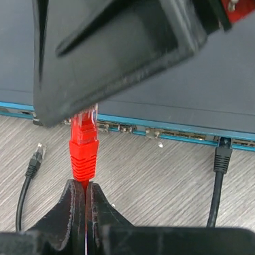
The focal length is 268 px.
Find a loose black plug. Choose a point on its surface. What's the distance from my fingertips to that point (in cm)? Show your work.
Where the fingertips would meet: at (85, 189), depth ≈ 14.9 cm
Loose black plug: at (36, 157), depth ≈ 31.1 cm
Forward = object depth - fingertip depth = 31.1 - 14.9 = 16.2 cm
Right of the fingertips ≈ -6.0 cm
Down from the fingertips ≈ -1.7 cm
Total distance = √(forward² + right² + down²) = √(16.2² + (-6.0)² + (-1.7)²) = 17.4 cm
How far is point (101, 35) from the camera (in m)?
0.088
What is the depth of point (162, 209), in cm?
26.5
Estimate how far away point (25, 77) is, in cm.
30.8
